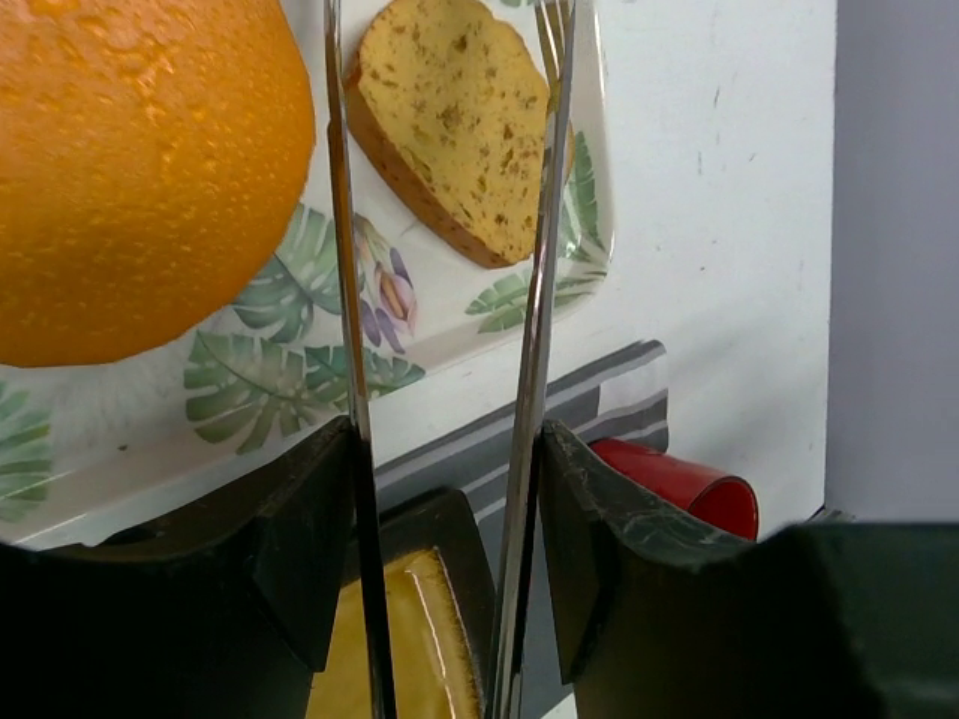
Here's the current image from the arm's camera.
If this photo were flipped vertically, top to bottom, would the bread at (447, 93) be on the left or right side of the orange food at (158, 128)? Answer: Right.
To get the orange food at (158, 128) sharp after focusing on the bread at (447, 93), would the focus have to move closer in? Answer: Yes.
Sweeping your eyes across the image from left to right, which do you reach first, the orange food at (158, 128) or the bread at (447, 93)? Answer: The orange food.
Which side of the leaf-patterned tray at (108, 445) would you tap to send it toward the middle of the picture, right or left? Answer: Left.
